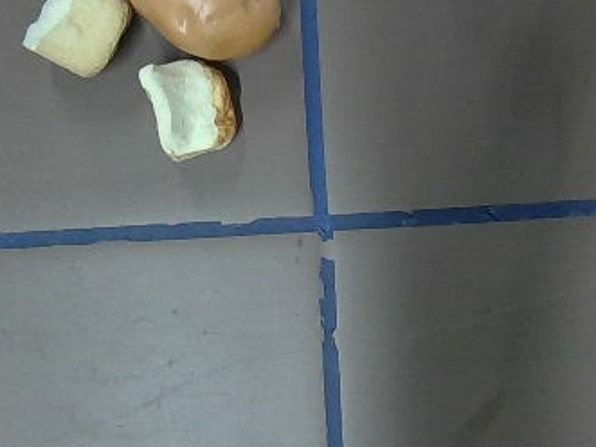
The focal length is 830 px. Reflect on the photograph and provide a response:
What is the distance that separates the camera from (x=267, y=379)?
52.4 cm

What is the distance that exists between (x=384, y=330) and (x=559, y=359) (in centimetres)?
10.8

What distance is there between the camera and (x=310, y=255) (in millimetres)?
518

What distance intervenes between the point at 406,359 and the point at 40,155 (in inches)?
10.30

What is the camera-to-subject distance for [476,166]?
510 millimetres

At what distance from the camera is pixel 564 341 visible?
51.3cm

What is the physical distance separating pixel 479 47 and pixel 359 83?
2.91 inches

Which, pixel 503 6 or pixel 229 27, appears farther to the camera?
pixel 503 6

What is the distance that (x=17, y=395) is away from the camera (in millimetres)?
532

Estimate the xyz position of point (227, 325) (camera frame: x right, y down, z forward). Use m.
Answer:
(-0.044, 0.064, 0.523)

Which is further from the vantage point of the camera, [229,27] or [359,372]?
[359,372]

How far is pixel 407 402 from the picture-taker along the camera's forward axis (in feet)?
1.707

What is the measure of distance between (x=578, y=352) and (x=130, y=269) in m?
0.283

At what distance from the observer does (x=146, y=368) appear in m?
0.527

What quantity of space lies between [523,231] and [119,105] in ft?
0.849

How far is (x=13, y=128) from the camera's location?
523mm

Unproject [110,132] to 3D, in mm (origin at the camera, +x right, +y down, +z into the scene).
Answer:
(-116, -56, 520)

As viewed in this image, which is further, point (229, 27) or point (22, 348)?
point (22, 348)

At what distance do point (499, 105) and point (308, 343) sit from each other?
0.607 ft

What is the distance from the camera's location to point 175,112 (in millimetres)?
479

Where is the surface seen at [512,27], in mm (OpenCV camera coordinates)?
(126, -115, 504)
